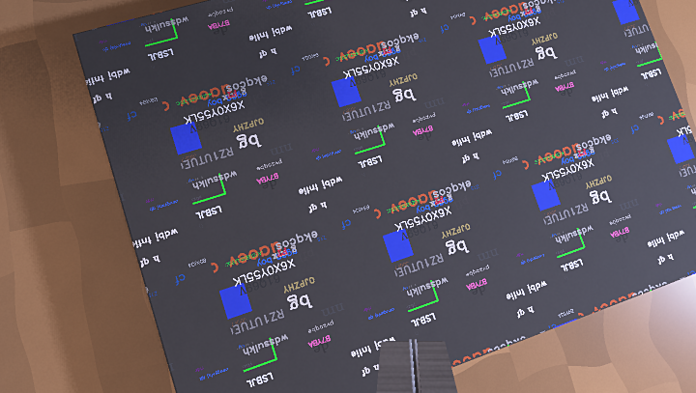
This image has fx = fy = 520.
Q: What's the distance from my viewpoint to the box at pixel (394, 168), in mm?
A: 216 millimeters.
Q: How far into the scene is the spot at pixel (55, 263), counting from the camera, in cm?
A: 22.9 centimeters.
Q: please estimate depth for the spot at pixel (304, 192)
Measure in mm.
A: 212 millimeters.
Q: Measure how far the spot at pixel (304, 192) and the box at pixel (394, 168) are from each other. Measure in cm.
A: 3.9 centimeters.
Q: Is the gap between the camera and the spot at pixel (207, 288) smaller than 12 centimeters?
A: No.
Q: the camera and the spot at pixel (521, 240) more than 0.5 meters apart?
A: No.
